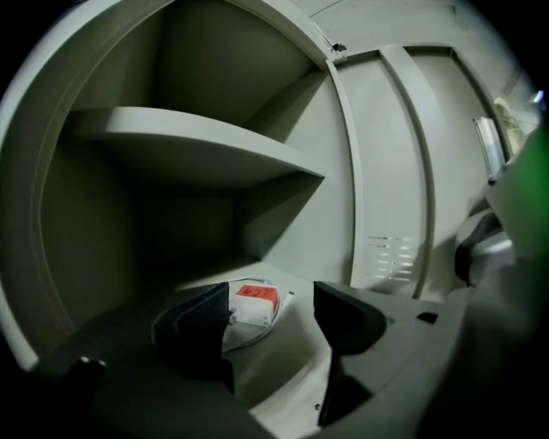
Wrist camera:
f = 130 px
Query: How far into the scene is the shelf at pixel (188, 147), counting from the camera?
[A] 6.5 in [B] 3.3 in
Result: [B] 3.3 in
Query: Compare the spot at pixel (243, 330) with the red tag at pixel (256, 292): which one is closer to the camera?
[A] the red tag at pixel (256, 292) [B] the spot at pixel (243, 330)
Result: [B] the spot at pixel (243, 330)
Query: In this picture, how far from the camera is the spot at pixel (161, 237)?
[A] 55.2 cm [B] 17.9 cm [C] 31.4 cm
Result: [C] 31.4 cm
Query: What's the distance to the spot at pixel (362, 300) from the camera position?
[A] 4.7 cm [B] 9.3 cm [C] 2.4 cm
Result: [A] 4.7 cm
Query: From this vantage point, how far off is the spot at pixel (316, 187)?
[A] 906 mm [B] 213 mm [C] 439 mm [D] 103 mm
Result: [B] 213 mm
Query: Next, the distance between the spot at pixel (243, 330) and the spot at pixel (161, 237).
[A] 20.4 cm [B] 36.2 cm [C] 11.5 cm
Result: [B] 36.2 cm
